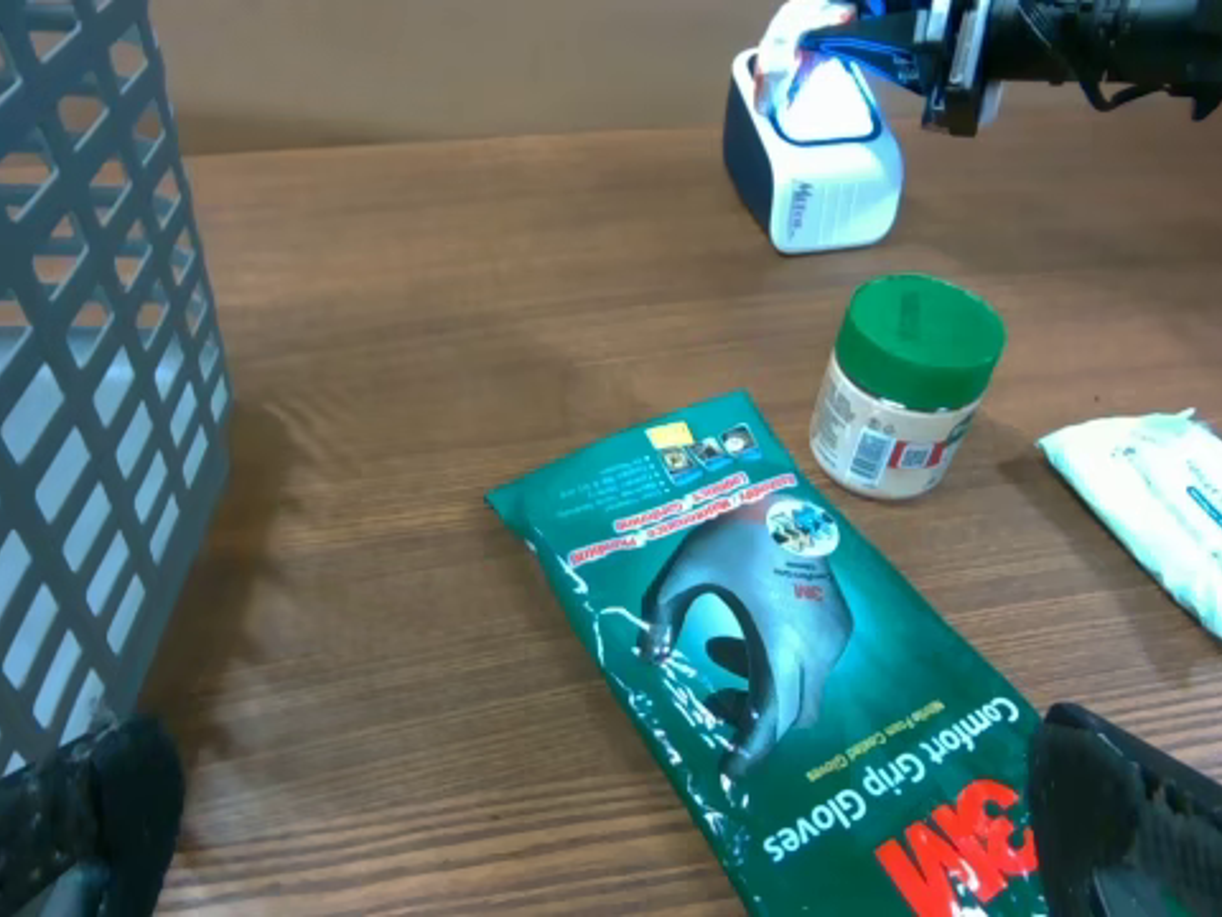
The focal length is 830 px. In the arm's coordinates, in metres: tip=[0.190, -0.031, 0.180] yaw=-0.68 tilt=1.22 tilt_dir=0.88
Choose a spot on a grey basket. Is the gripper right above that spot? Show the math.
Grey basket: pixel (8, 368)
Going straight down, the gripper lands: below the image
Offset right in the image ~ -0.140 m
Offset up in the image ~ 0.106 m
Image right, in the arm's axes = (cos(yaw), sin(yaw)) = (cos(-0.68), sin(-0.68)) = (0.778, -0.629)
Image up, in the arm's axes = (-sin(yaw), cos(yaw)) = (0.629, 0.778)
Move = offset right * image right + offset up * image up = -0.140 * (0.778, -0.629) + 0.106 * (0.629, 0.778) = (-0.042, 0.171) m
Goal = tip + move = (0.190, -0.031) + (-0.042, 0.171) = (0.148, 0.140) m
Length of the move = sqrt((-0.042)**2 + 0.171**2) = 0.176 m
Lined up (within 0.02 m)? 0.176 >= 0.02, so no
